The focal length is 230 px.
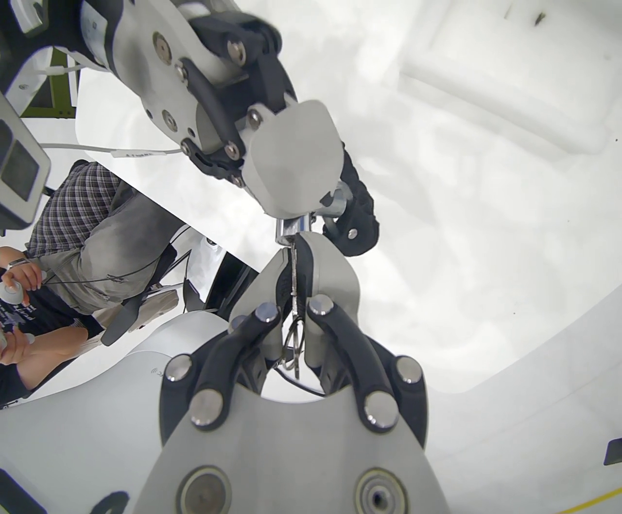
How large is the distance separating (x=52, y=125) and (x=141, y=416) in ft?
5.859

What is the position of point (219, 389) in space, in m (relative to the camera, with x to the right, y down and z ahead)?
(-0.023, 0.039, 0.061)

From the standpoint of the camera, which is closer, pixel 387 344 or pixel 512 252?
pixel 512 252

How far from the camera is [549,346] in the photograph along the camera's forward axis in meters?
1.021

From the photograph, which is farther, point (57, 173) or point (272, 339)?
point (57, 173)

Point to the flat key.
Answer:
(294, 274)

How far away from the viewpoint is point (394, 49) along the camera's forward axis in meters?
0.286

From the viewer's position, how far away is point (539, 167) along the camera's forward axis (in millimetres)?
287

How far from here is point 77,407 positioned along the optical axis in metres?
0.270

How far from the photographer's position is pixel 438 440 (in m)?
1.408

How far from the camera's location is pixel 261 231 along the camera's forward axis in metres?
0.443

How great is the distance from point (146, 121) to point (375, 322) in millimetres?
578

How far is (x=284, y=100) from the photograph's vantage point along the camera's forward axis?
10.4cm

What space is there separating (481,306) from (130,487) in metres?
0.559

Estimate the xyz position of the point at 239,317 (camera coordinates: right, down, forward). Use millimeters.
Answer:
(-24, 27, 87)

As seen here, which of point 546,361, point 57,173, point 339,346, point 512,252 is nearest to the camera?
point 339,346

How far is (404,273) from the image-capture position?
0.395m

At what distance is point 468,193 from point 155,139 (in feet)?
1.787
